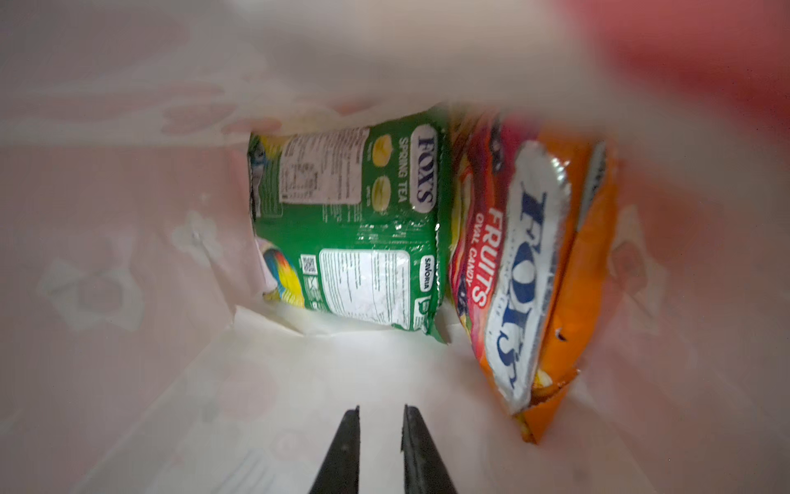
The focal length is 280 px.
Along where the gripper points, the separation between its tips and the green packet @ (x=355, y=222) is 0.092 meters.
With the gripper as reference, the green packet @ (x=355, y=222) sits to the left.
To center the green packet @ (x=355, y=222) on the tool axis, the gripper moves 0.013 meters left and 0.036 meters up.
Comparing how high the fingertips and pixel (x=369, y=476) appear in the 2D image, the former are higher.
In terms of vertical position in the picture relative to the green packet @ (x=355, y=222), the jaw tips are further down.
